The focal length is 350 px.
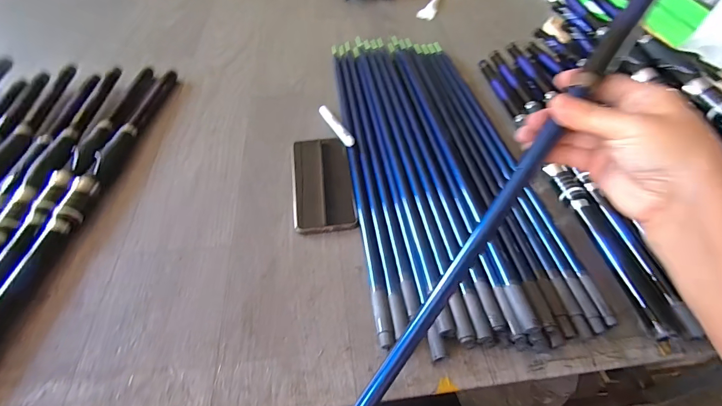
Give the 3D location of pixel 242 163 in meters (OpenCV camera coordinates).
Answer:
(-0.170, -0.057, 0.510)

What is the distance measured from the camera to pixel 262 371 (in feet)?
1.063

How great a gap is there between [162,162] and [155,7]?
57.8 centimetres

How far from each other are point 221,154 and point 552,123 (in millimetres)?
433

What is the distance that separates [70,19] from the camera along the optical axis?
733mm

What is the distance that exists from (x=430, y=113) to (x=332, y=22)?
1.394 feet

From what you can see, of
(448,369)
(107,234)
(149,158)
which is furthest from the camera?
(149,158)

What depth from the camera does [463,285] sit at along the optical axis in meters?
0.353

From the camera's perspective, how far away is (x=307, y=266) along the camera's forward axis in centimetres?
39.7

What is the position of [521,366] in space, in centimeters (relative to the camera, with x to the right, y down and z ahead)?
(14.8, 15.1, 32.7)

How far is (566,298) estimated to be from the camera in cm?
35.9

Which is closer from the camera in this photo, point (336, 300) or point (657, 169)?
point (657, 169)

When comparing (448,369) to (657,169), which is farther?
(448,369)

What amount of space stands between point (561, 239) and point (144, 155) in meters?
0.562

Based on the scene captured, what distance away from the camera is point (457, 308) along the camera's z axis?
337 mm

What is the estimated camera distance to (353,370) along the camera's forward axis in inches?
12.76

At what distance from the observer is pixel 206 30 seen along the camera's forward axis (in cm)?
78.3

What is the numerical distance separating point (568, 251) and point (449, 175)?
159 mm

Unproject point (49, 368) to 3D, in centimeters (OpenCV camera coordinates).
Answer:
(-28.4, 15.0, 32.3)

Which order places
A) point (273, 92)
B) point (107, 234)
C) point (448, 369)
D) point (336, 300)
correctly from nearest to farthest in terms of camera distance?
point (448, 369) → point (336, 300) → point (107, 234) → point (273, 92)

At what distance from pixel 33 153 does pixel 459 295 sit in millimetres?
572

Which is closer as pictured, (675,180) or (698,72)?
(675,180)

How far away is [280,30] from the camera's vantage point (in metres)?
0.795
